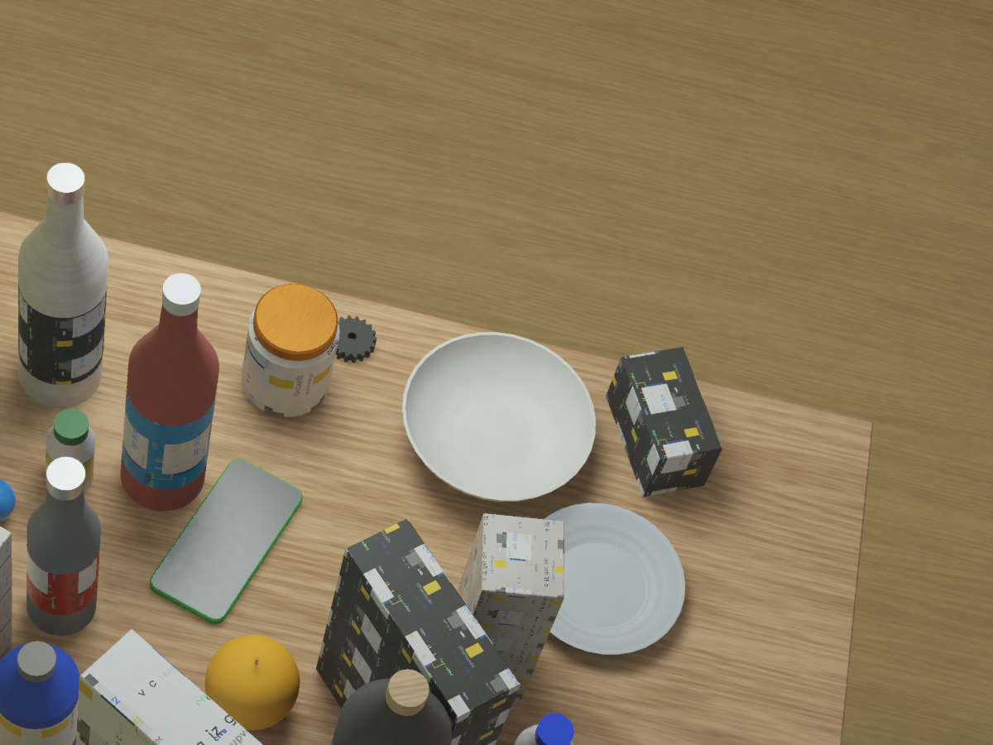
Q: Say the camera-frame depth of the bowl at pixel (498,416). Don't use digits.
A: Two hundred twenty-four centimetres
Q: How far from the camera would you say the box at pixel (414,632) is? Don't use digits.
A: One hundred eighty-five centimetres
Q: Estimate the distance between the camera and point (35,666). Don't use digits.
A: One hundred eighty-seven centimetres
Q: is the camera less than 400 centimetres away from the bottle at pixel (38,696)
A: Yes
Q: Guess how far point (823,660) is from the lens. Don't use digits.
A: Two hundred sixteen centimetres
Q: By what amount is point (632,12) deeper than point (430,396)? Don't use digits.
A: One hundred twenty-six centimetres
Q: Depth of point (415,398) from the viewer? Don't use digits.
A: Two hundred twenty centimetres
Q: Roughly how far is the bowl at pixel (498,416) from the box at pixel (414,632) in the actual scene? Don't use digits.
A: Forty-two centimetres
